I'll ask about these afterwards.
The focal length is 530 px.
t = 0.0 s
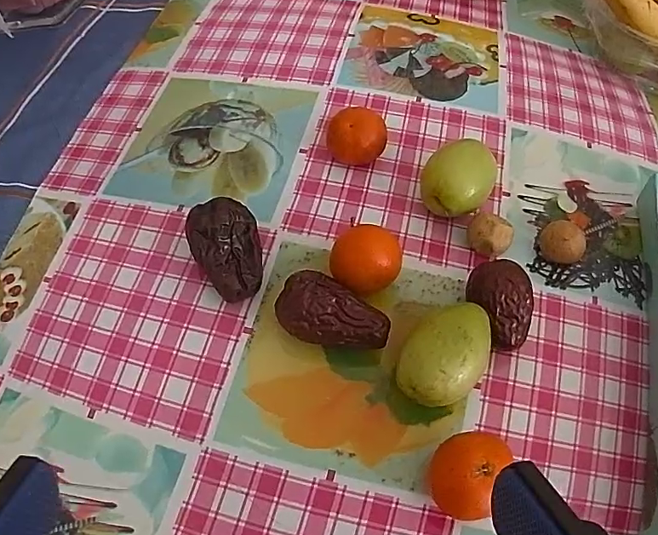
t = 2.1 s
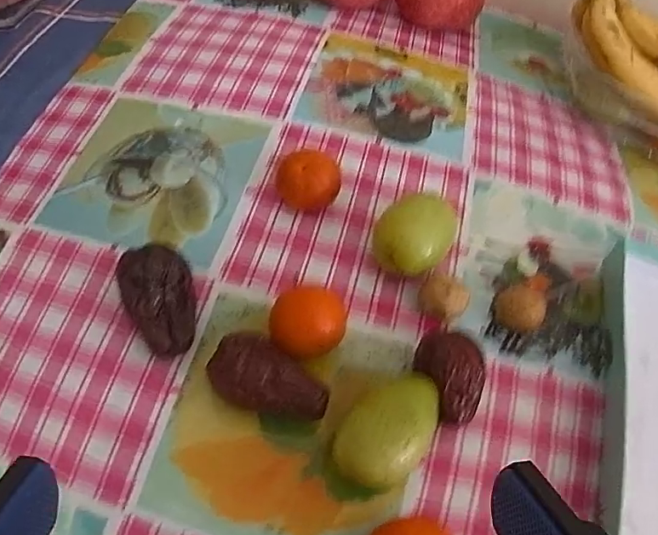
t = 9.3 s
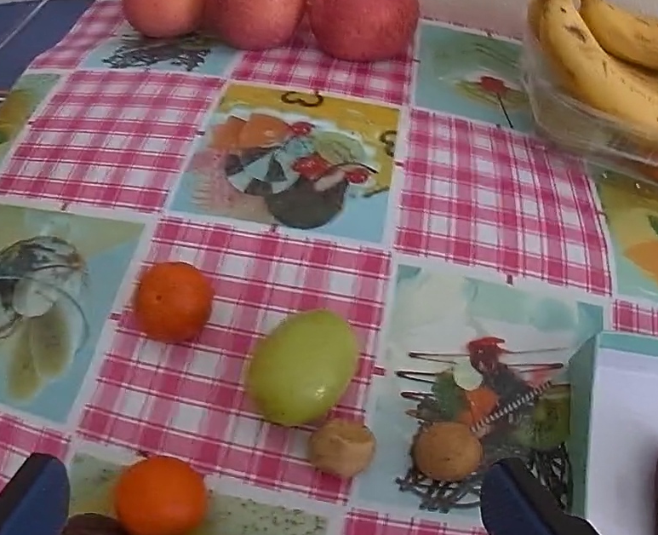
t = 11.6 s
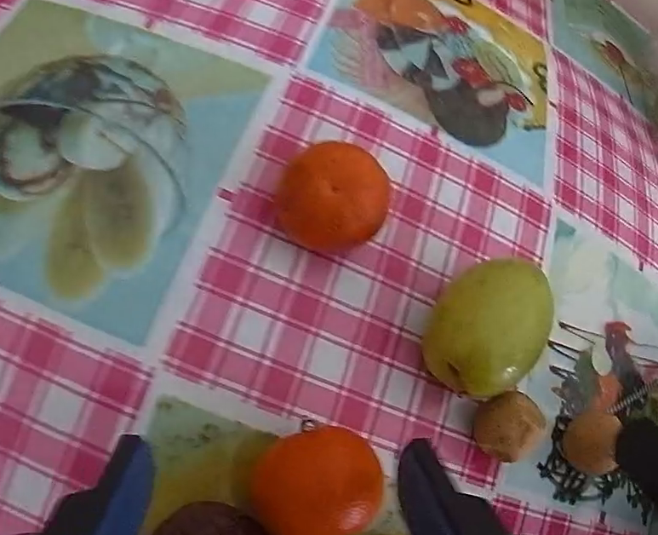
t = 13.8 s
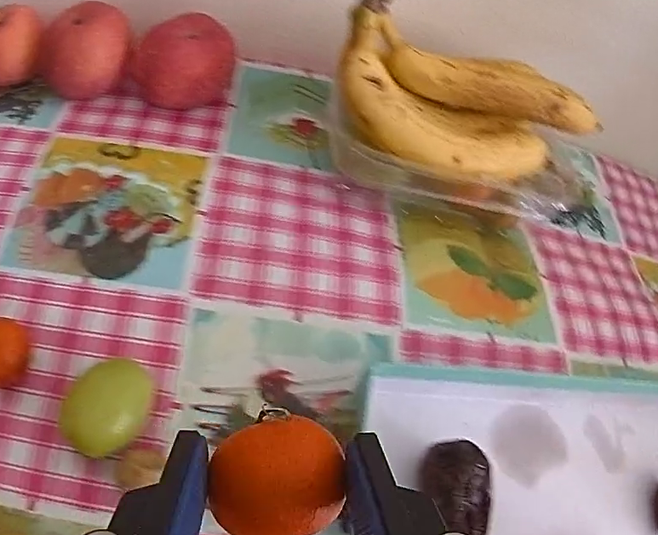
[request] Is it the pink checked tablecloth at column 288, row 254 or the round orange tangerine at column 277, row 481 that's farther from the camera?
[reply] the pink checked tablecloth
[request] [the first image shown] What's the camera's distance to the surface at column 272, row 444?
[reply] ~23.0 centimeters
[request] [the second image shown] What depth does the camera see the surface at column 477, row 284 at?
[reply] ~28.4 centimeters
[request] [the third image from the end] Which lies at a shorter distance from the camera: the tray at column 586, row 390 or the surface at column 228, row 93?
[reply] the tray at column 586, row 390
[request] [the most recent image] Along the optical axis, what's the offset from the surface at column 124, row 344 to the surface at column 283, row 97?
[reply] ~15.7 centimeters
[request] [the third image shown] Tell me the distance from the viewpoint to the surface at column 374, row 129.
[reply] ~31.1 centimeters
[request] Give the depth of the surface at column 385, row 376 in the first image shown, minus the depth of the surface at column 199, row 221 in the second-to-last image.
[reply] 8.3 centimeters
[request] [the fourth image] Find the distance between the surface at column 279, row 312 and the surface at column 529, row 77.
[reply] ~18.3 centimeters
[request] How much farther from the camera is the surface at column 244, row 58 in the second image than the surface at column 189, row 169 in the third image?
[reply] 7.4 centimeters
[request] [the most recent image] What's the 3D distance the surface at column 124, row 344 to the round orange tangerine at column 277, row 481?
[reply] ~18.0 centimeters
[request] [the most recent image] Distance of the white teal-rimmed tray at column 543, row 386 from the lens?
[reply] ~29.0 centimeters
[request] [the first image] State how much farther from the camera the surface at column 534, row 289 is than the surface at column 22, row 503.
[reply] ~19.7 centimeters
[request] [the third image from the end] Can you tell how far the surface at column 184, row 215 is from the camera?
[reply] ~26.9 centimeters
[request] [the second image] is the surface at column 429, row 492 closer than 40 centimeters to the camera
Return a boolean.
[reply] true
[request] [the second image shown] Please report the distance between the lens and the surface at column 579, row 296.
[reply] ~29.0 centimeters
